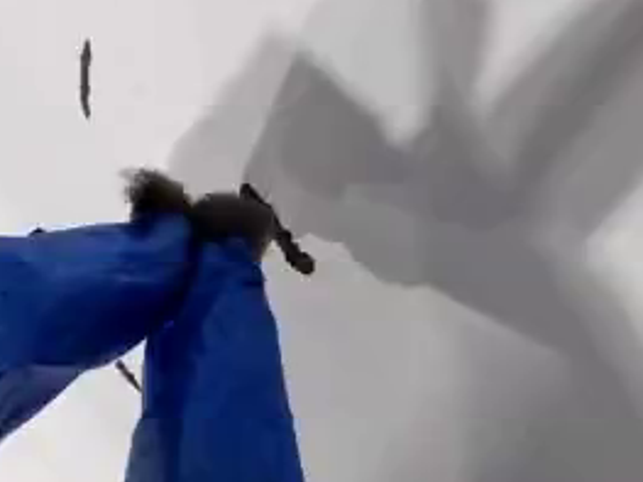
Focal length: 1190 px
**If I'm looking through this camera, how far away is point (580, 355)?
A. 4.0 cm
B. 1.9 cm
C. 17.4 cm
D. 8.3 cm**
C

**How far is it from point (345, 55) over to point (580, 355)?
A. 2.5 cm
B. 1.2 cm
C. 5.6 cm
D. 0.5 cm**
C

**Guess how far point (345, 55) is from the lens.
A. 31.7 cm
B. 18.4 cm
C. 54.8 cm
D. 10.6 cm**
B

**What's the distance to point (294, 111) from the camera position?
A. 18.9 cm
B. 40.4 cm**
A

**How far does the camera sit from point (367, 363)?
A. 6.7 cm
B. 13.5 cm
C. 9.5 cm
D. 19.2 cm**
D

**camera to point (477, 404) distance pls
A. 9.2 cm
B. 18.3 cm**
B

